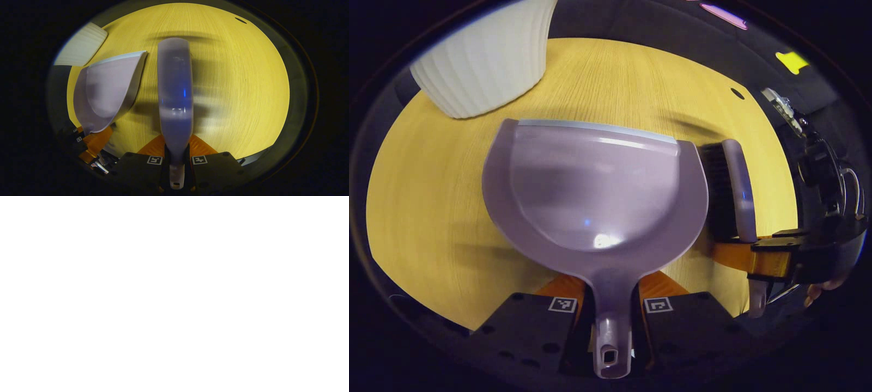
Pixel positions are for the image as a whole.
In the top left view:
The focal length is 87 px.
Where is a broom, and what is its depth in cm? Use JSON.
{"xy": [175, 90], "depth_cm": 8.1}
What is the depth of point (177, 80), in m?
0.08
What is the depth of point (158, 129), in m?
0.15
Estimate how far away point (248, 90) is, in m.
0.12
